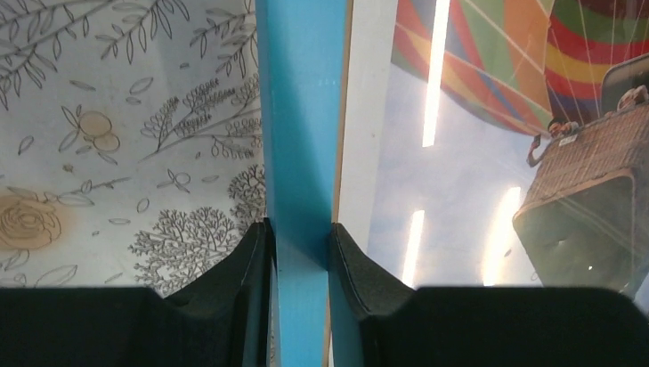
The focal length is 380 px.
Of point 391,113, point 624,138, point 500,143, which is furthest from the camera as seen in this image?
point 624,138

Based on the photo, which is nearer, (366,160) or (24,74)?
(24,74)

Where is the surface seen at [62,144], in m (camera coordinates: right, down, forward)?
(-0.093, -0.014, 0.130)

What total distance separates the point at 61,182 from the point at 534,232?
0.242 meters

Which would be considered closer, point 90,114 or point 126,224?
point 90,114

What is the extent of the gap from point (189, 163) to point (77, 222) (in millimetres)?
51

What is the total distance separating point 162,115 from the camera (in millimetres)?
135

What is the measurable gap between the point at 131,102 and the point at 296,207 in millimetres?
69

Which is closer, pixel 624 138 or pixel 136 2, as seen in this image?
pixel 136 2

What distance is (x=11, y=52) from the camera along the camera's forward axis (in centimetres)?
11.2

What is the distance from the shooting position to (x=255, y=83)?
0.139 meters

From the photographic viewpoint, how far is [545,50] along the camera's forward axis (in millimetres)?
163

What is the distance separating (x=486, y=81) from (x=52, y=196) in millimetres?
180

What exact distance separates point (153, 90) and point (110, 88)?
1.4cm

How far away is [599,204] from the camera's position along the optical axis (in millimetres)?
232

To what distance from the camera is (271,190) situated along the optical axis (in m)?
0.125

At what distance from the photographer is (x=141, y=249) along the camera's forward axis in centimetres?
16.3

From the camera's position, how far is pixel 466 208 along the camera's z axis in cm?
20.2

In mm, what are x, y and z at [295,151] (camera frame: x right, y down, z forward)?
(-9, -9, 113)

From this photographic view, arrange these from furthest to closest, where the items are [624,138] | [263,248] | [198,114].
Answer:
[624,138]
[198,114]
[263,248]

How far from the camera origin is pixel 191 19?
0.398 ft

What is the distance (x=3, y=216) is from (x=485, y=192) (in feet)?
0.701

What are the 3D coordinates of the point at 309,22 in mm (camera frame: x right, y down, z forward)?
(-4, -40, 94)
